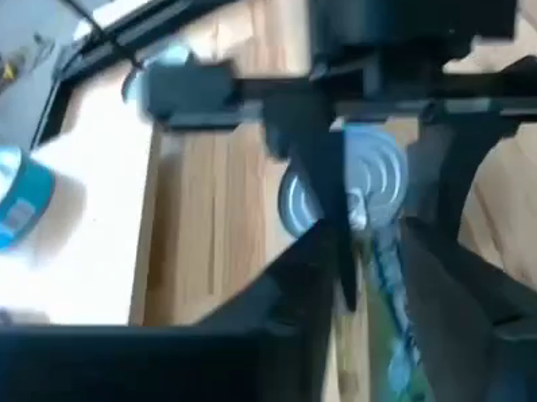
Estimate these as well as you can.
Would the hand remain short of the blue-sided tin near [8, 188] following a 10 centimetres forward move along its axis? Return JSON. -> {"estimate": true}
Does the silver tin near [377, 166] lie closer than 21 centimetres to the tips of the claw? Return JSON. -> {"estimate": true}
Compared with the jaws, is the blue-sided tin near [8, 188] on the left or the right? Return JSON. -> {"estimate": "left"}
